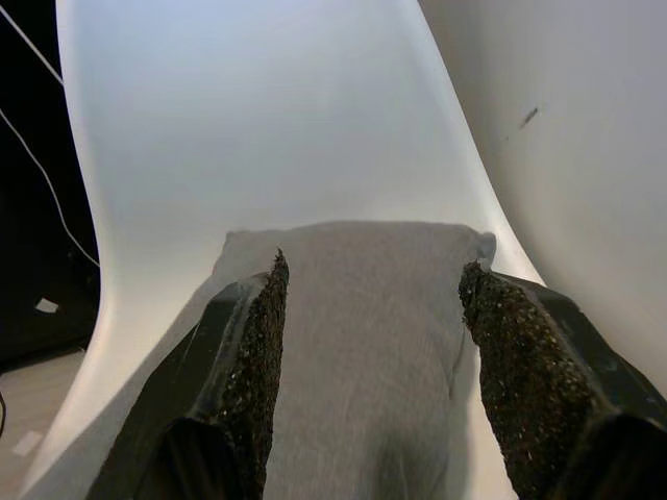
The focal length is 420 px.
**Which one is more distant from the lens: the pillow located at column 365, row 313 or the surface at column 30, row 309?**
surface at column 30, row 309

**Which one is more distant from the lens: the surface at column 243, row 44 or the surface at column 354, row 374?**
surface at column 243, row 44

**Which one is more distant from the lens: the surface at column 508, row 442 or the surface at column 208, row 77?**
surface at column 208, row 77

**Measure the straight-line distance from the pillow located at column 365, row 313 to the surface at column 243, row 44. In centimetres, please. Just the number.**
28.1

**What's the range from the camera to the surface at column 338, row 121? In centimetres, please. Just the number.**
41.1

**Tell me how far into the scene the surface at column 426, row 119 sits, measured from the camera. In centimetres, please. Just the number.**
38.8

